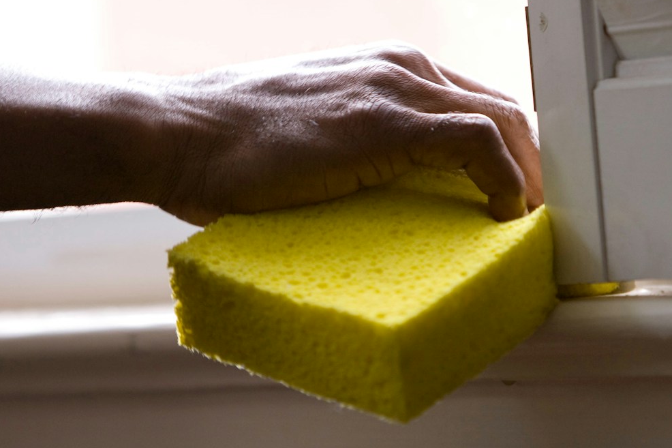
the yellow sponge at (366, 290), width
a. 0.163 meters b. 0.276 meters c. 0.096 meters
c. 0.096 meters
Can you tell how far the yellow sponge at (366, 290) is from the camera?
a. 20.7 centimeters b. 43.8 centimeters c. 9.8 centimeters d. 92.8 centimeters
b. 43.8 centimeters
